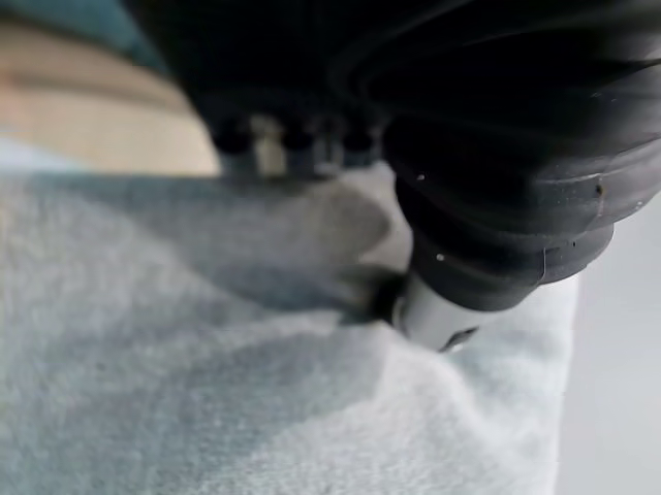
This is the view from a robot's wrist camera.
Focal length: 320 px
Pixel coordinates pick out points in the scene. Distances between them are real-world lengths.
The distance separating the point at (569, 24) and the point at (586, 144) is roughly 0.8 in.
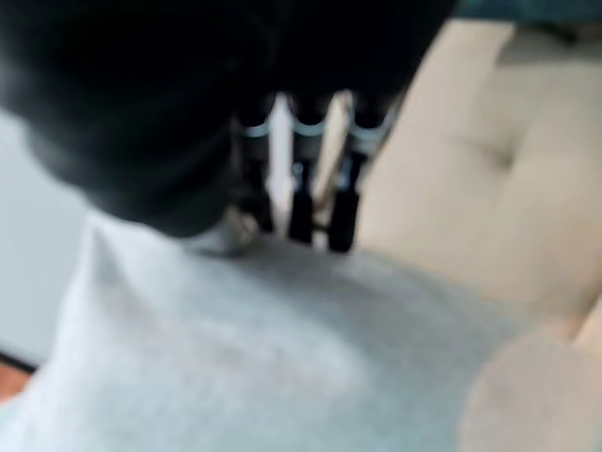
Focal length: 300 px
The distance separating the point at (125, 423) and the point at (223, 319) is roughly 1.6 in.
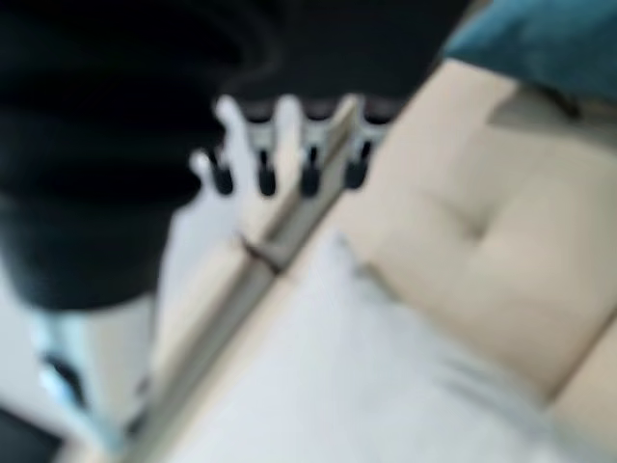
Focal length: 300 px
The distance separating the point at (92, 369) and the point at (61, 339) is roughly 0.8 in.
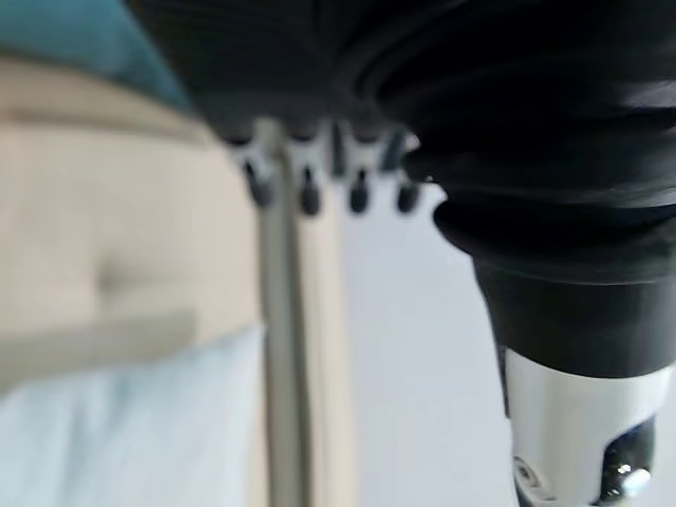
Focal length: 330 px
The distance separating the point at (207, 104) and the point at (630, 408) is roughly 6.7 in.
